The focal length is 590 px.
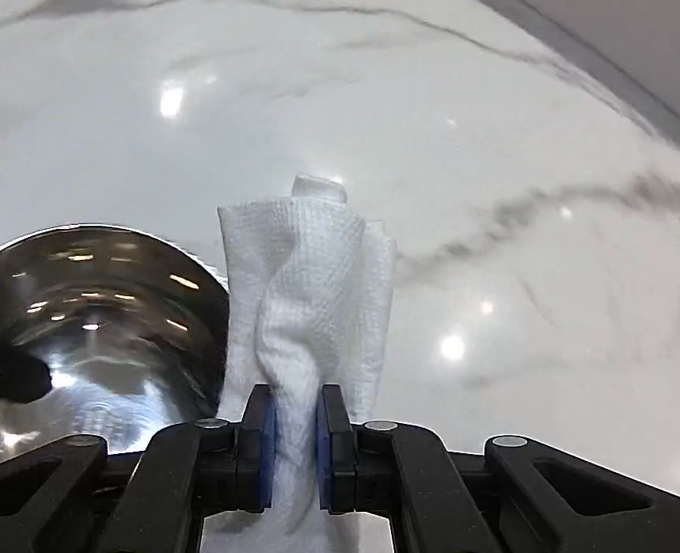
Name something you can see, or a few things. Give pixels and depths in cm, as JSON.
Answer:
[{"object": "crumpled white paper towel", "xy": [310, 287], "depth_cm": 14.0}, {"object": "marble table", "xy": [461, 199], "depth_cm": 38.7}, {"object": "bowl", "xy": [88, 326], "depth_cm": 26.4}]

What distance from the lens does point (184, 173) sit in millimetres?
350

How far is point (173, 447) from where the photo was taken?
8.7 centimetres

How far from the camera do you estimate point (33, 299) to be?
0.253 meters

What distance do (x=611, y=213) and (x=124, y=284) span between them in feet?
1.139

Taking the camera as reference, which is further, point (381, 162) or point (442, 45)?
point (442, 45)

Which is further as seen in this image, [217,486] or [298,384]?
[298,384]

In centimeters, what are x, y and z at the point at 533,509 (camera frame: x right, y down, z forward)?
(2.6, 3.1, 7.1)

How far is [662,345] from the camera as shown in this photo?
0.362 meters

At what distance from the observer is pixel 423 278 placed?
348mm

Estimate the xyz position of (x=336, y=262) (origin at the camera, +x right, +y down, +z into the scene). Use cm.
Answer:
(-0.1, -0.3, 14.2)

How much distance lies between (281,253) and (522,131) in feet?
1.157

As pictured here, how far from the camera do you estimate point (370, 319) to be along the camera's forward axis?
0.489 ft

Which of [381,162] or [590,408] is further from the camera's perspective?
[381,162]

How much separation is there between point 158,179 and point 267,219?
8.73 inches

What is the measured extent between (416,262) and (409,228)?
0.082ft

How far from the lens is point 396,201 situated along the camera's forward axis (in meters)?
0.374

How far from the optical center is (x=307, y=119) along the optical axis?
0.396m
